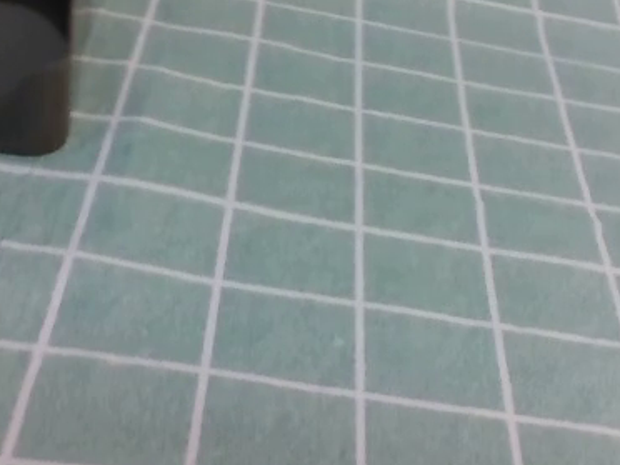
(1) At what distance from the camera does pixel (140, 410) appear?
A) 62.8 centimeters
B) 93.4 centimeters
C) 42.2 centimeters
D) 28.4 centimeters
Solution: D
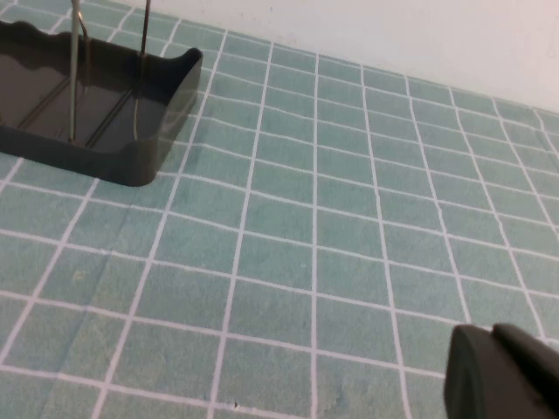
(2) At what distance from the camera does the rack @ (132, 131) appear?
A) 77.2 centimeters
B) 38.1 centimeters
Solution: B
